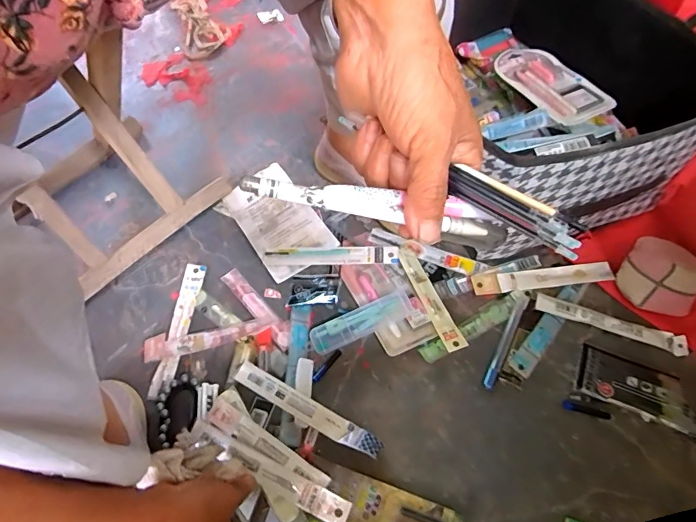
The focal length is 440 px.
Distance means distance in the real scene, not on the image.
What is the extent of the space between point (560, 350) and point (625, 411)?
86 millimetres

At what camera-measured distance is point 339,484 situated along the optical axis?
43.7 cm

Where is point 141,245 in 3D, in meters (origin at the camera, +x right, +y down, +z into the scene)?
(-0.275, -0.021, 0.570)

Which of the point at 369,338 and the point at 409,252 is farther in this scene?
the point at 409,252

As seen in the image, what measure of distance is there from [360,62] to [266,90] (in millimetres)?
622

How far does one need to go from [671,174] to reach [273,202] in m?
0.517

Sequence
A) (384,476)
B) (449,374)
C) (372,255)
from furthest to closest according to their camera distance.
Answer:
(372,255) > (449,374) > (384,476)

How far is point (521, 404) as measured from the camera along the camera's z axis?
1.618 ft

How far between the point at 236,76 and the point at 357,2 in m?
0.675

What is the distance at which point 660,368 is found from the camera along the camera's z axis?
0.525 metres

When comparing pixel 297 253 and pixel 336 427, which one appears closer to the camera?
pixel 336 427

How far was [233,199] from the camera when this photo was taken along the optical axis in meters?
0.630

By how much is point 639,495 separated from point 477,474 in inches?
6.30

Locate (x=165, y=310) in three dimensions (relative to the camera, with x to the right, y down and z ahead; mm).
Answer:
(-233, 62, 547)

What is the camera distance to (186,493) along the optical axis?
309 millimetres

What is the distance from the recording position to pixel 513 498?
0.436 meters

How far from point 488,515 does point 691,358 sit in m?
0.316

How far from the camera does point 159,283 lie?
22.34 inches

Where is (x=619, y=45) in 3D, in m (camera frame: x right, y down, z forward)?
(0.385, -0.307, 0.641)

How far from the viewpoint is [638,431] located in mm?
482

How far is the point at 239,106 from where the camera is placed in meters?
0.767

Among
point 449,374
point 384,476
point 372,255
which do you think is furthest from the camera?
point 372,255

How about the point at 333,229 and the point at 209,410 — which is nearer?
the point at 209,410
